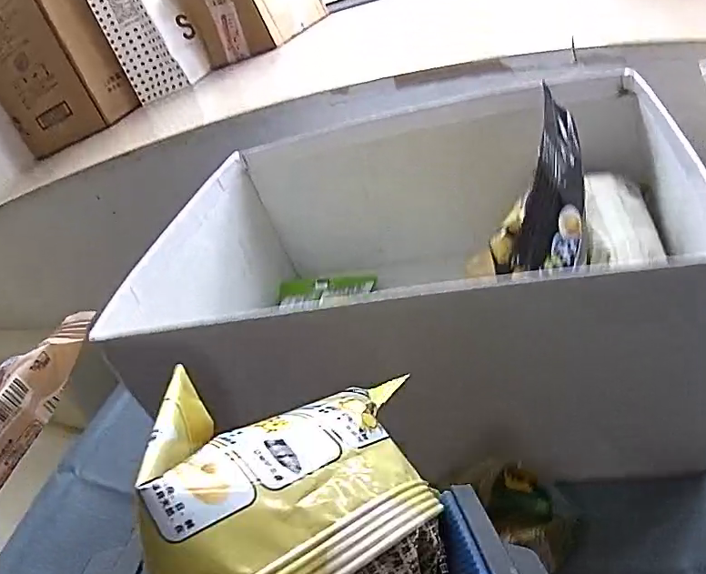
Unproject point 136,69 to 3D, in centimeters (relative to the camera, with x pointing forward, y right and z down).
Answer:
(79.8, -33.5, -35.6)

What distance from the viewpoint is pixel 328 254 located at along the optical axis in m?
0.446

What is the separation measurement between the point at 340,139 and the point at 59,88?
64.4 centimetres

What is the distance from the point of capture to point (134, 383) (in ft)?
0.882

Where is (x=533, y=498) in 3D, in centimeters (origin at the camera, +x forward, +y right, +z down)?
(18.9, 6.8, 7.6)

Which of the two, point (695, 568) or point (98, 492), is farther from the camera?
point (98, 492)

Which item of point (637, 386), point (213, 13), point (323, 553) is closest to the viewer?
point (323, 553)

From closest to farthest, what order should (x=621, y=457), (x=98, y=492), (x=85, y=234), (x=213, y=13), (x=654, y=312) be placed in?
(x=654, y=312)
(x=621, y=457)
(x=98, y=492)
(x=85, y=234)
(x=213, y=13)

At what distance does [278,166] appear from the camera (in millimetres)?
409

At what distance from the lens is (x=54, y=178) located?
0.646 meters

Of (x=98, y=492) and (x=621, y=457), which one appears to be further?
(x=98, y=492)

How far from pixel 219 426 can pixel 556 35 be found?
1.210 feet

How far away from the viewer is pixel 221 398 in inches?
10.12

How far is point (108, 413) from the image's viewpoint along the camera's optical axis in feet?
1.355

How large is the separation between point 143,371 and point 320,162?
0.207 meters

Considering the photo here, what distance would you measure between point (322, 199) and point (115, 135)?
43.4cm

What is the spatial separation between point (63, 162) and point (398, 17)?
507 mm

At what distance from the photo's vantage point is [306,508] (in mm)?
82

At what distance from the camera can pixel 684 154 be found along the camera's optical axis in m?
0.216

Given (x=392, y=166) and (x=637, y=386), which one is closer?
(x=637, y=386)

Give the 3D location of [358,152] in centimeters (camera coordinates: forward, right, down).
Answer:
(38.6, 0.4, -9.5)

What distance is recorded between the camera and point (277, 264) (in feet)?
1.448

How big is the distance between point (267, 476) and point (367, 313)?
0.397 ft
